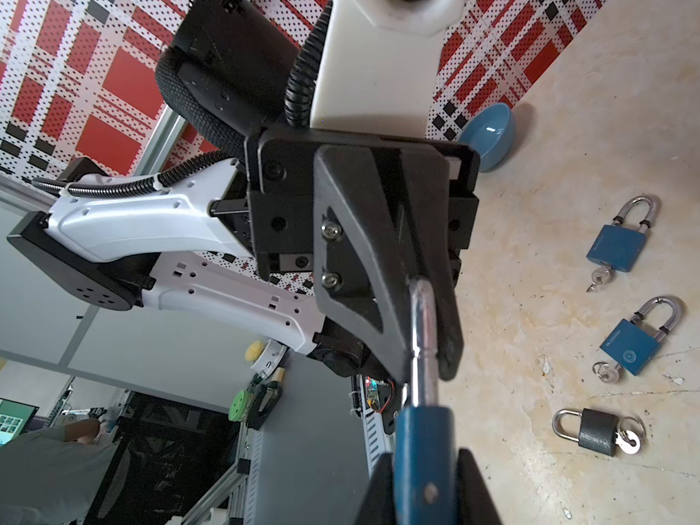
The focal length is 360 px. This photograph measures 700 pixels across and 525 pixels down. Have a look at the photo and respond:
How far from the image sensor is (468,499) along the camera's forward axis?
0.215 ft

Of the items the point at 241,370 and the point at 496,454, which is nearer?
the point at 496,454

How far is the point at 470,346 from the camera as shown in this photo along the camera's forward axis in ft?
1.456

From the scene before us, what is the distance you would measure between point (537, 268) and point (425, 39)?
35.6 centimetres

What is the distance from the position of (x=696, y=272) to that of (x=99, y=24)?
795mm

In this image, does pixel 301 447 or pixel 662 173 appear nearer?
pixel 662 173

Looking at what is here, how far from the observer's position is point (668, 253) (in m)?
0.287

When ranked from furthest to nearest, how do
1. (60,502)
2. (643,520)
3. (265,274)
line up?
(60,502) → (643,520) → (265,274)

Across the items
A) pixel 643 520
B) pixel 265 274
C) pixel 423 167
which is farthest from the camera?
pixel 643 520

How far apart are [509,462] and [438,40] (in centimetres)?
36.4

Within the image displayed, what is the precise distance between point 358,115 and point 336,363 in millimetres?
372

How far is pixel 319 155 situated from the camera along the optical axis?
0.424ft

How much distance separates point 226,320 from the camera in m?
0.462

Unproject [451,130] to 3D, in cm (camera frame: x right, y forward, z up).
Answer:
(20.3, 68.2, 24.4)

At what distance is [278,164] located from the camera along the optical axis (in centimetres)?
14.0

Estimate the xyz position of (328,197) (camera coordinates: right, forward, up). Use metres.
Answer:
(-0.006, 0.128, 0.021)

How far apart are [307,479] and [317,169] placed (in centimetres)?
61.7

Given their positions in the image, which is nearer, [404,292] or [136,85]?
[404,292]

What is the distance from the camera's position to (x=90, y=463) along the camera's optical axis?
207.4 cm

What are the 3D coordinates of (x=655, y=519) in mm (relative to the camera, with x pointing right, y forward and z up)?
(226, 220, -181)

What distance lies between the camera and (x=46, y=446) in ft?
6.945

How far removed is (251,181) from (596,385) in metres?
0.334

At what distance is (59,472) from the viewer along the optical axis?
2.016 metres
